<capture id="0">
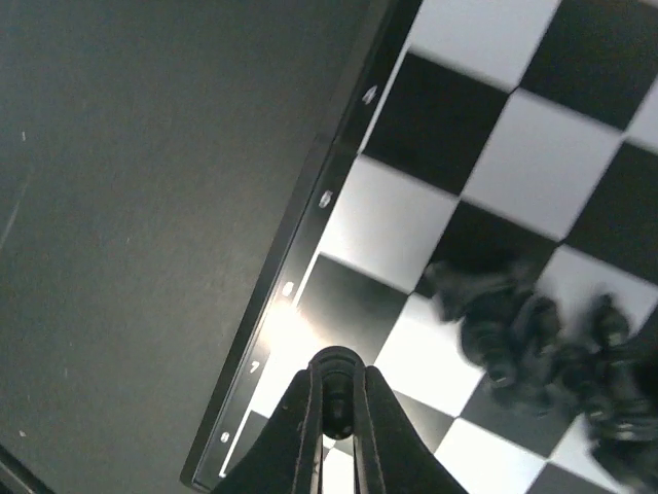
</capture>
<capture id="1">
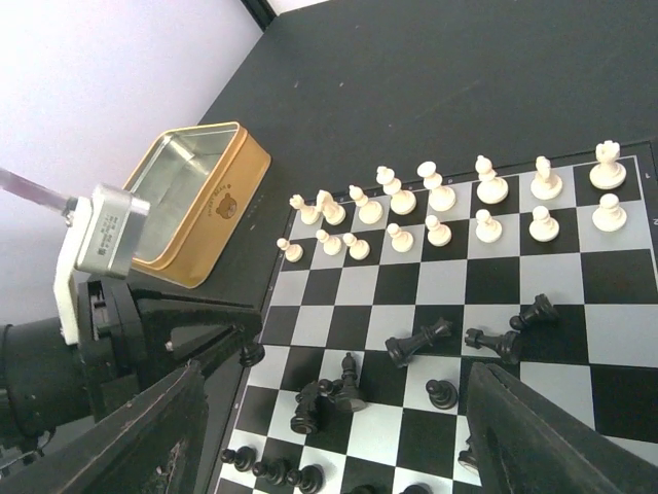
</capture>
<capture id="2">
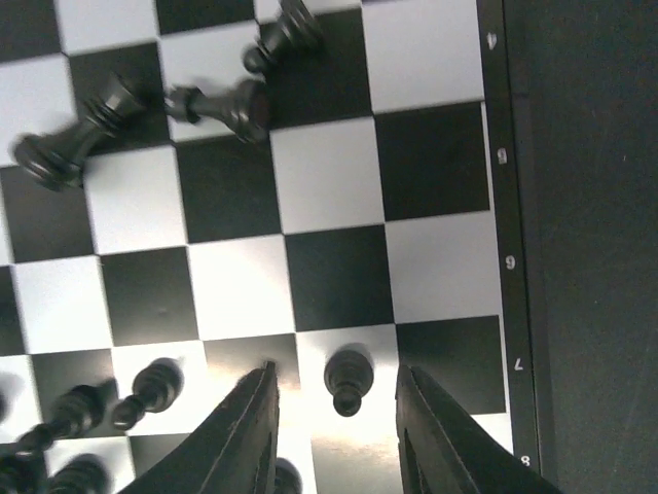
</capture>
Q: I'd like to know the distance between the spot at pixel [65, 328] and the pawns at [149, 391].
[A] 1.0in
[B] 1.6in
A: [B]
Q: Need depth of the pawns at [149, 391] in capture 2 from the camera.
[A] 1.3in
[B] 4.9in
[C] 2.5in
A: [B]
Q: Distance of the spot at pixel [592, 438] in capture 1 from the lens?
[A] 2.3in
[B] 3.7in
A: [A]
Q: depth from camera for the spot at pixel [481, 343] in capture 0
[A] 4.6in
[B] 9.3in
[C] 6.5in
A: [A]
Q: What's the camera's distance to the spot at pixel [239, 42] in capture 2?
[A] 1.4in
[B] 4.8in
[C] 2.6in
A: [B]
